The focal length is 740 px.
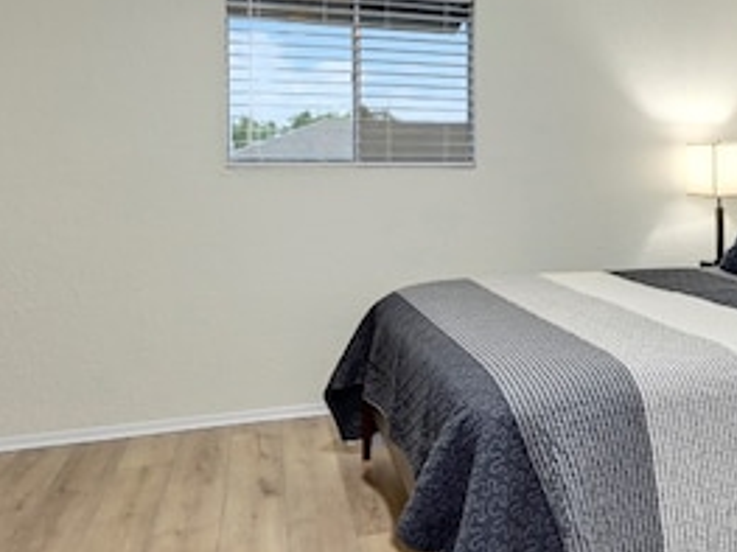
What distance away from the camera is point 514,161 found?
147 inches

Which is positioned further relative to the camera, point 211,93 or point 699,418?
point 211,93

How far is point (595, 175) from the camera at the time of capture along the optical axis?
3.83 meters

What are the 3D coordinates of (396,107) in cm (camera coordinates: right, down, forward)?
(16, -86, 367)

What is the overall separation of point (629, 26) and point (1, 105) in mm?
3024

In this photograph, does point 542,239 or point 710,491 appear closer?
point 710,491

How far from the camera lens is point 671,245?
3.97 metres

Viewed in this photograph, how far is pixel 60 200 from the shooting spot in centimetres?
345

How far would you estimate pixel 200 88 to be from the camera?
11.4 ft

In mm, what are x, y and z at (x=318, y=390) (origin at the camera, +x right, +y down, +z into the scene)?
(-196, 516, 3725)

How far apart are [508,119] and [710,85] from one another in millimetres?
1277

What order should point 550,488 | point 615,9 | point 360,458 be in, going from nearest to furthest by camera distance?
point 550,488 → point 360,458 → point 615,9

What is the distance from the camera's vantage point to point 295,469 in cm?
309

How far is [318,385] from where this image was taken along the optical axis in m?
3.72

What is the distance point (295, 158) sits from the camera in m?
3.63

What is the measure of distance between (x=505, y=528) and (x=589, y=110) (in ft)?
9.32

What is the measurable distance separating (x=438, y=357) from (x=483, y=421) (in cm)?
44

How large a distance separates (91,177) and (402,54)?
59.5 inches

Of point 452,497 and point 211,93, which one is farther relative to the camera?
point 211,93

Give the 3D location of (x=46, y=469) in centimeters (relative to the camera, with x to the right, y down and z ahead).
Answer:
(-119, 71, 329)

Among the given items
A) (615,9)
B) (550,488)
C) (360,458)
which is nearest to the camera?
(550,488)

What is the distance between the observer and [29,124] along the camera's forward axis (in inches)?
133

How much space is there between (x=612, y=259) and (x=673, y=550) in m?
2.58
